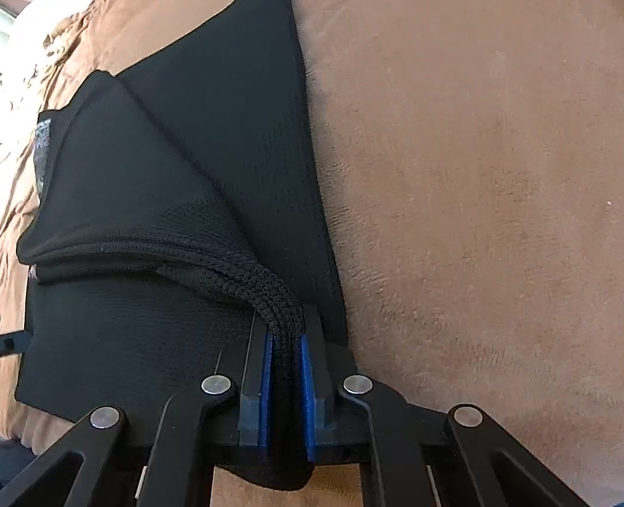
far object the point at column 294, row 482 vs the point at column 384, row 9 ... The point at column 384, row 9
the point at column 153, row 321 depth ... 175 mm
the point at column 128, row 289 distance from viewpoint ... 188 mm
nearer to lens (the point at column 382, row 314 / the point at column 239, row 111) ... The point at column 382, row 314
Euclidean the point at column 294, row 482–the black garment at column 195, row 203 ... 132 mm
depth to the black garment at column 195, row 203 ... 176 mm
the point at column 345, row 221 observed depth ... 159 mm
